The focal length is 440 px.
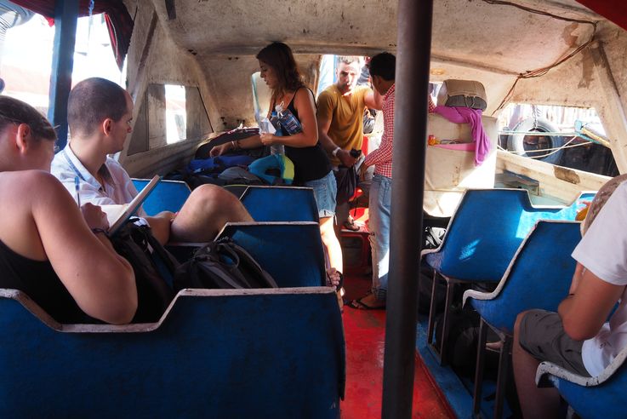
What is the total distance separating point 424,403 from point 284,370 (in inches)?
56.7

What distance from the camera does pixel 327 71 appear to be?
6.20m

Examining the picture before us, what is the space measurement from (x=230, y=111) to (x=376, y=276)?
9.31 feet

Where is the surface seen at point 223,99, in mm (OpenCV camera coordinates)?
(-991, -1210, 4867)

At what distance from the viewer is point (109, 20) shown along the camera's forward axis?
8.34 feet

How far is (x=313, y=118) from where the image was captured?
8.86 ft

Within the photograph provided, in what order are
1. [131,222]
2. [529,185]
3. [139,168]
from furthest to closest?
[529,185] → [139,168] → [131,222]

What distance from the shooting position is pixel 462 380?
7.75ft

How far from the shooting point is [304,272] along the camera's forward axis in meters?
1.64

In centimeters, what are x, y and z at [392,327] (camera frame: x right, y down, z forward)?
(14, 21, 79)

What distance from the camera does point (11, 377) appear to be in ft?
3.08

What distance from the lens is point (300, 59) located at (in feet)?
14.5

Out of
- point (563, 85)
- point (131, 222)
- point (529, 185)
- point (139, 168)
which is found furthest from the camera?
point (529, 185)

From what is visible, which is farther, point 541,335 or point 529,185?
point 529,185

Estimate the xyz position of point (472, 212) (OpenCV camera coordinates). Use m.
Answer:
(0.82, 0.02, 2.29)

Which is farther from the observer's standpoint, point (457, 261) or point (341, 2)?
point (341, 2)

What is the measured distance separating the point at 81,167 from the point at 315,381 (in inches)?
52.4

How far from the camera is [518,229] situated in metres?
2.34

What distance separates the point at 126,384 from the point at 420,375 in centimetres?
181

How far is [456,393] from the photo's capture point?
2.21 m

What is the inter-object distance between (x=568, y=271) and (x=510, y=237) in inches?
24.3

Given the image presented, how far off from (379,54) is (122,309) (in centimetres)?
240

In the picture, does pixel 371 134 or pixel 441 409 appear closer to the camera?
pixel 441 409
